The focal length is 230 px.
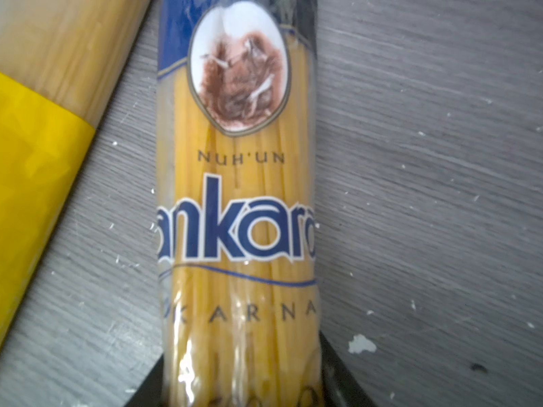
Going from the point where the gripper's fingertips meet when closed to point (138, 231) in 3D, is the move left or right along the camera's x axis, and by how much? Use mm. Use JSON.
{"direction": "left", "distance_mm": 55}

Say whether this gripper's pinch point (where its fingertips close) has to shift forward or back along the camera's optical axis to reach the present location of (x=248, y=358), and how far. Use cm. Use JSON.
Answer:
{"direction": "back", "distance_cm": 3.9}

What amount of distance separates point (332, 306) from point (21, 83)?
163 millimetres

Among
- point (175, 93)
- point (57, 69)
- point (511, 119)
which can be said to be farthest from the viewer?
point (511, 119)

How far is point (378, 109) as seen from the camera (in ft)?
0.407

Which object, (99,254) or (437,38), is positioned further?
(437,38)

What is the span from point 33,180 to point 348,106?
15.4 centimetres

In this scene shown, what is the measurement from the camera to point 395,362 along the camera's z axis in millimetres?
98

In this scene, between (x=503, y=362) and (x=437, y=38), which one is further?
(x=437, y=38)

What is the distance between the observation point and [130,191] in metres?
0.110

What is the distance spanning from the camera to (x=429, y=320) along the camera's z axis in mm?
102

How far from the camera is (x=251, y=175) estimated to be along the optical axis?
0.226 feet

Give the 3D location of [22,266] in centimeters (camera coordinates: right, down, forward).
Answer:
(-11.3, 2.7, 9.2)

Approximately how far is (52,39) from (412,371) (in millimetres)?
208

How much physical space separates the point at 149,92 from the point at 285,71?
0.086m

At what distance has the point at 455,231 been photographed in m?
0.111

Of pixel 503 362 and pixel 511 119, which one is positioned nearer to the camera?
pixel 503 362

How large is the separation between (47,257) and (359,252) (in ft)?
0.493

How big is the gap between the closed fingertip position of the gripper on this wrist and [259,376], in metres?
0.042

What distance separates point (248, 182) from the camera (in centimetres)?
6.8

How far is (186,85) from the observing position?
75 millimetres

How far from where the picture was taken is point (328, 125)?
122 mm

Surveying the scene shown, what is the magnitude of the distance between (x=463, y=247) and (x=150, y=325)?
14.3cm

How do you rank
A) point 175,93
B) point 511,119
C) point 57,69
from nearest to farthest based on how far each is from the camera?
point 175,93 < point 57,69 < point 511,119

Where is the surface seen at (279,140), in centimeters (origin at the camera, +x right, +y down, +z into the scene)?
(0.2, -1.9, 7.4)

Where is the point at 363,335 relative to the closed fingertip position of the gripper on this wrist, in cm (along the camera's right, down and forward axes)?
(4.9, 0.1, 0.7)

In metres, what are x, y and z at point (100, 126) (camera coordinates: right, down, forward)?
(-0.095, -0.040, 0.118)
